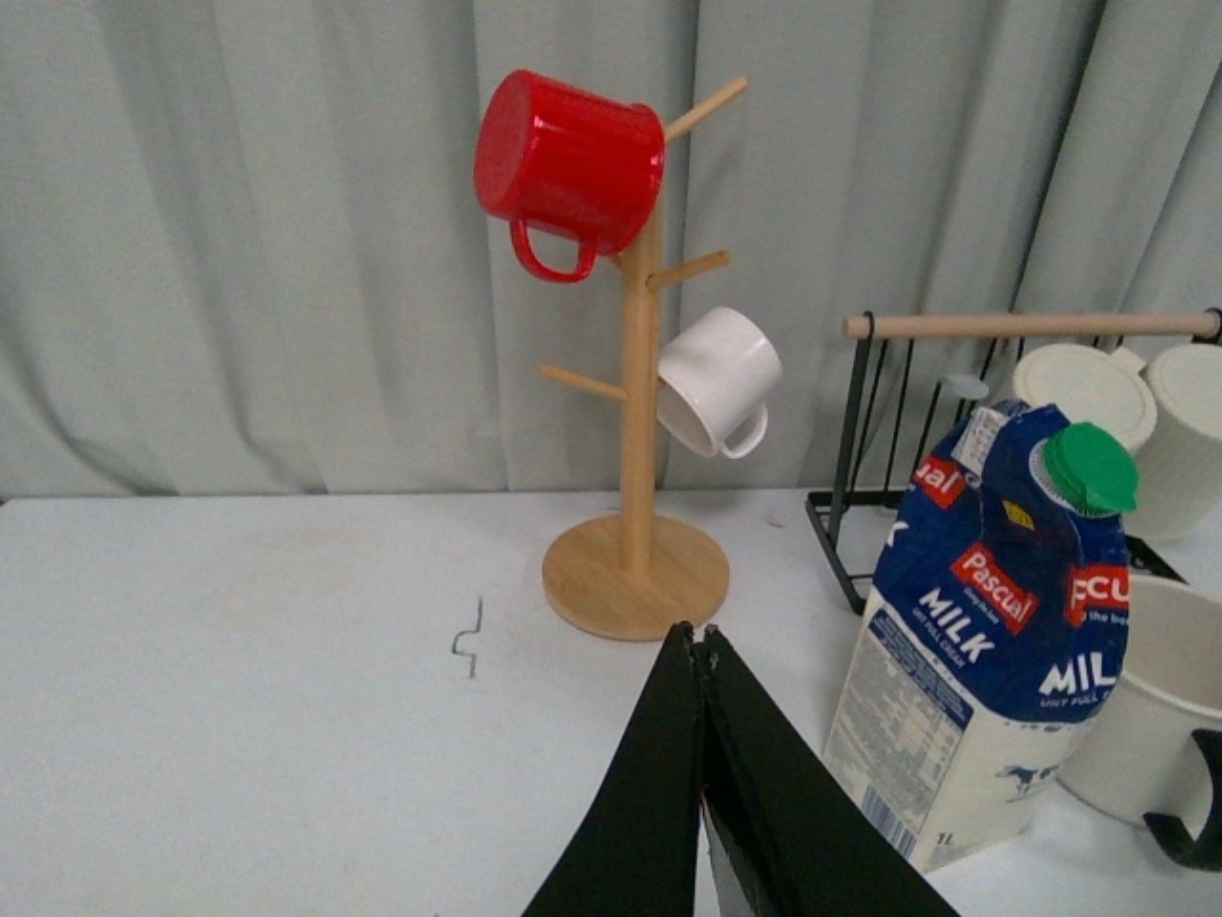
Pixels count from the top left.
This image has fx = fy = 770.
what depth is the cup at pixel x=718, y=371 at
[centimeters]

44.4 cm from the camera.

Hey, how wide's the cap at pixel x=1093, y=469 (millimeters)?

Looks like 28 mm.

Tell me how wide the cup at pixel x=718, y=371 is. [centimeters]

Just about 8.4 cm.

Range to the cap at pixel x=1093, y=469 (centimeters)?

The cap at pixel x=1093, y=469 sits about 25.0 cm away.

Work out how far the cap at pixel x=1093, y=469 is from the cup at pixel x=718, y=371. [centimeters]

It comes to 22.5 cm.

